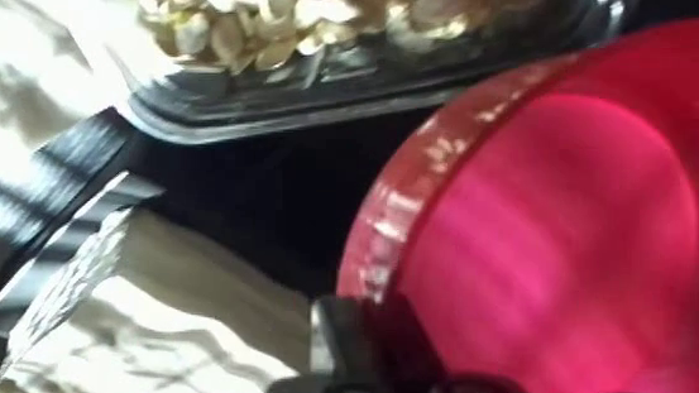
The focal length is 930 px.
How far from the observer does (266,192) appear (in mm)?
497

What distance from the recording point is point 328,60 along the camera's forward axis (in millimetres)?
346

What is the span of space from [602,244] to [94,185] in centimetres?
35.2

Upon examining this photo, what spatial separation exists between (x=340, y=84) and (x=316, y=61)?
0.042ft

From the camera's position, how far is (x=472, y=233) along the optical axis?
0.205 m

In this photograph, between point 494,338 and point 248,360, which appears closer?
point 494,338

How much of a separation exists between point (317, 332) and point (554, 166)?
0.076m

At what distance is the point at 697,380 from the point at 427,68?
150 mm

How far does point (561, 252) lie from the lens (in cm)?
21.4

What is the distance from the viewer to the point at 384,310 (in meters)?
0.158

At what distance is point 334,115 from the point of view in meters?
0.346

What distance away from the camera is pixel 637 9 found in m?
0.379

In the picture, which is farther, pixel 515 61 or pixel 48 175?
pixel 48 175

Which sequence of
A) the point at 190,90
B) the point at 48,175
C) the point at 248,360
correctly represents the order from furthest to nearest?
the point at 48,175, the point at 248,360, the point at 190,90

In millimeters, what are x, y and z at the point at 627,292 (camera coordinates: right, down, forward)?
(61, 22, 218)

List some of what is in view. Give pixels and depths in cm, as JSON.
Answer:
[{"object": "pink bowl", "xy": [674, 228], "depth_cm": 21.6}]

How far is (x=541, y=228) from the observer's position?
212 millimetres

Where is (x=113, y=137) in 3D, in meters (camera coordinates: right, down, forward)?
(-0.127, -0.032, 0.487)
